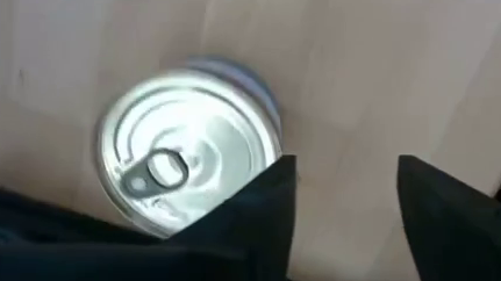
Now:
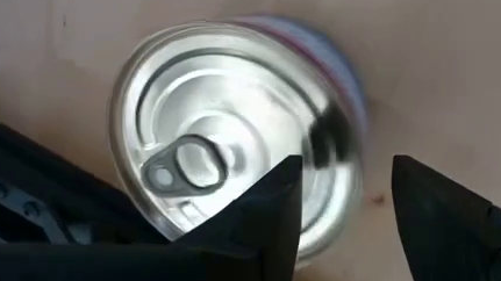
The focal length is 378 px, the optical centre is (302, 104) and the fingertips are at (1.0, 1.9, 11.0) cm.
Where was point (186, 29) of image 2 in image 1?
[156, 78]
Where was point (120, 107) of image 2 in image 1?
[101, 137]
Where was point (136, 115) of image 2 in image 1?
[114, 141]
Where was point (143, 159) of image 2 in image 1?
[121, 173]
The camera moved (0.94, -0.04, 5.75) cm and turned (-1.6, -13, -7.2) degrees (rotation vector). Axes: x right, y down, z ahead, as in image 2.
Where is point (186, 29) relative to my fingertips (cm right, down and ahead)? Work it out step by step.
Match in image 1: (156, 78)
Lens distortion: small
Without the rotation = (156, 78) rotated by (1.6, 13, 7.2) degrees = (252, 57)
Disparity in x = 252 - 186 = 66 px
Pixels from centre = 252 - 302 = -50 px
Depth = (focal length * move right - pixels from centre * move ahead) / disparity = (378 * 0.94 - (-50) * 5.75) / 66 = (355.32 - (-287.5)) / 66 = 642.82 / 66 = 9.7 cm
Right of the camera = (x - centre x) * depth / focal length = (186 - 302) * 9.7 / 378 = -3.0 cm
Down from the camera = (y - centre y) * depth / focal length = (29 - 104) * 9.7 / 378 = -1.9 cm
Offset = (right, down, depth) - fingertips = (-3.0, -1.9, 9.7) - (1.0, 1.9, 11.0) = (-4.0, -3.8, -1.3) cm
Would closing now pinch that exact spot? no
